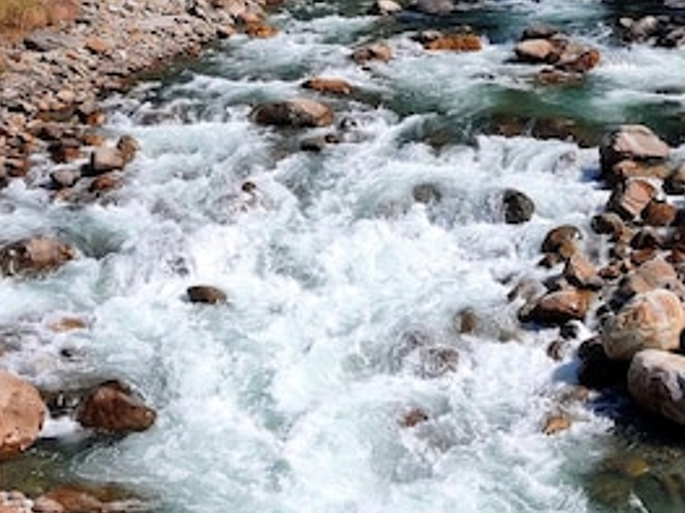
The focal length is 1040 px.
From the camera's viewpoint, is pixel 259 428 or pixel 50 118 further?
pixel 50 118

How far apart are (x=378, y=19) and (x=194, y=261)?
7.56m

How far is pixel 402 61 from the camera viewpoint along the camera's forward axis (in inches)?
521

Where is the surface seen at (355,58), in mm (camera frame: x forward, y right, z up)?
(13276, 168, 2555)

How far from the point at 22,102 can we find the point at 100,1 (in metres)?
3.83

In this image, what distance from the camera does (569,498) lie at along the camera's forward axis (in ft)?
20.3

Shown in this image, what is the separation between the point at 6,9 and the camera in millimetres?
13249

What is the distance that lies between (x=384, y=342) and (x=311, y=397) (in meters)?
0.76

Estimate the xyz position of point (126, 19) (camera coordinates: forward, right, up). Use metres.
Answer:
(14.71, -3.02, 3.34)

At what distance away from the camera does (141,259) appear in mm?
8840

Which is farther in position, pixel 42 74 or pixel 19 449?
pixel 42 74

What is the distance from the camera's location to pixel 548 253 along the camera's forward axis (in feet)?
27.8

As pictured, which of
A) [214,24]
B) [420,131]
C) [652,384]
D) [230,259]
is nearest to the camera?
[652,384]

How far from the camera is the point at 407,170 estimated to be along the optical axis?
9984 mm

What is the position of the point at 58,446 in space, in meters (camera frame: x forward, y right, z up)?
(6.91, -1.74, -1.15)

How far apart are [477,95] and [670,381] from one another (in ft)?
19.6

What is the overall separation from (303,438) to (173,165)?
4.28m

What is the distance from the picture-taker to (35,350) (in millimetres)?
7806

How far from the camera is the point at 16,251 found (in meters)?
8.91

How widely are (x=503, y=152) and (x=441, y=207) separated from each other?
128cm

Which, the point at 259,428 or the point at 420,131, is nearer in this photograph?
the point at 259,428

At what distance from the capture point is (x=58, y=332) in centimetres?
804

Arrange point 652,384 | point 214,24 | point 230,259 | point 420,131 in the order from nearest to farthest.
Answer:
point 652,384 → point 230,259 → point 420,131 → point 214,24
